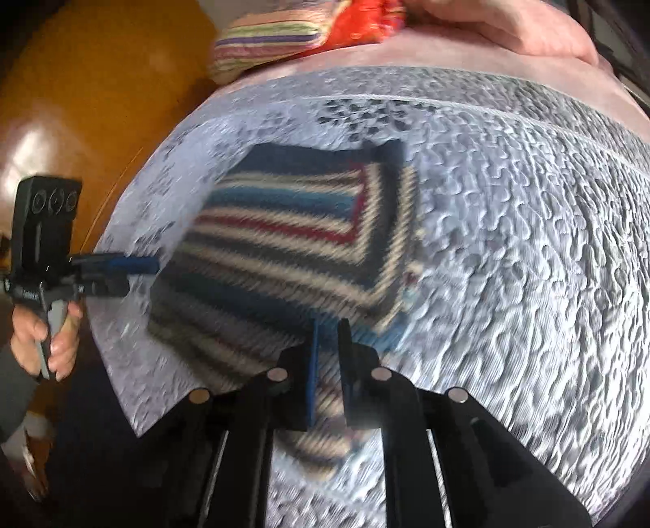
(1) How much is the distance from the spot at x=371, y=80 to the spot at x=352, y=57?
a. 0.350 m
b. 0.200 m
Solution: b
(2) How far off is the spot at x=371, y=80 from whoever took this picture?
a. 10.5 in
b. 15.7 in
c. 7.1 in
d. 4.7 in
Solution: b
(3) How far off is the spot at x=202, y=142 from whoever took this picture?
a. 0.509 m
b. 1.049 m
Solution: a
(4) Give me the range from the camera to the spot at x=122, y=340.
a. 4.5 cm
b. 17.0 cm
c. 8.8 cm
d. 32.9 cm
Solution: d
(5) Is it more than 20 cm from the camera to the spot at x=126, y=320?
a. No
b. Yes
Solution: b
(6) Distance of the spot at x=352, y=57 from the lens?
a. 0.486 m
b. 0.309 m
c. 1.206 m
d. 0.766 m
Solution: a
